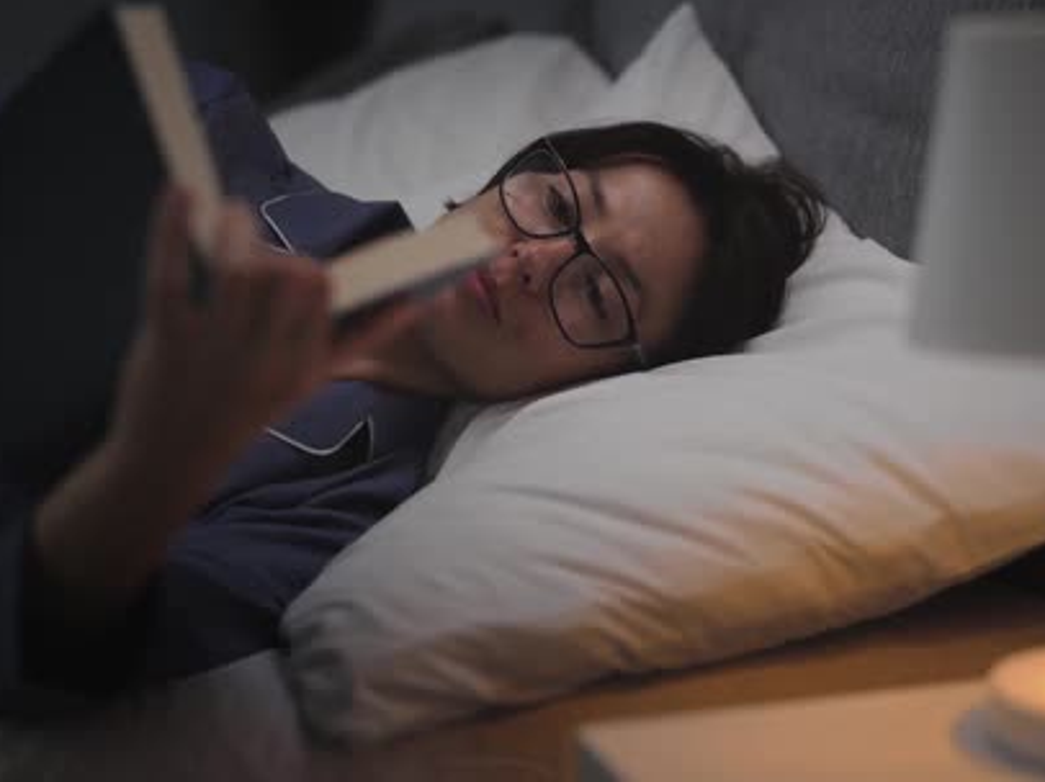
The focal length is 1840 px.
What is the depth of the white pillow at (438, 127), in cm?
197.0
